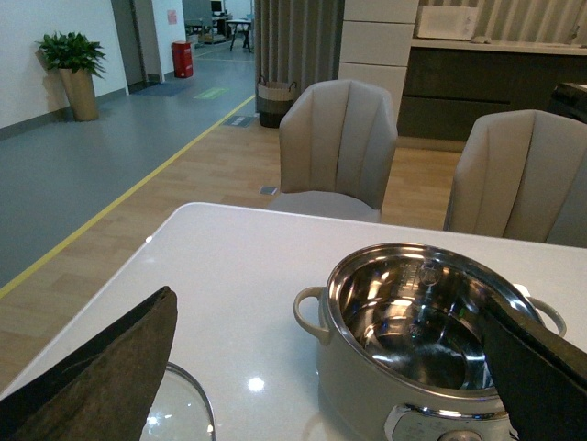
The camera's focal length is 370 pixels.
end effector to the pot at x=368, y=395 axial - 14.4 cm
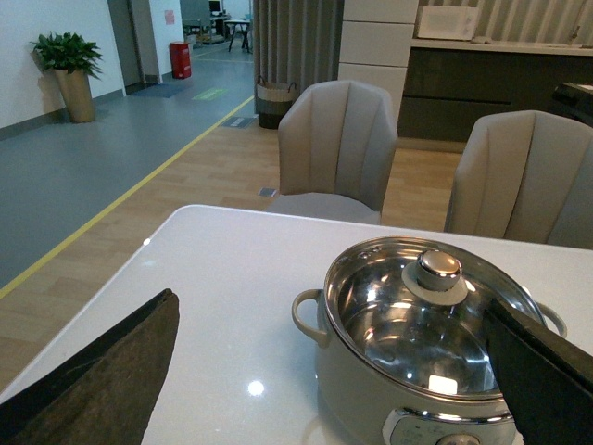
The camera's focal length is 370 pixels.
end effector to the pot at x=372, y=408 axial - 13.8 cm
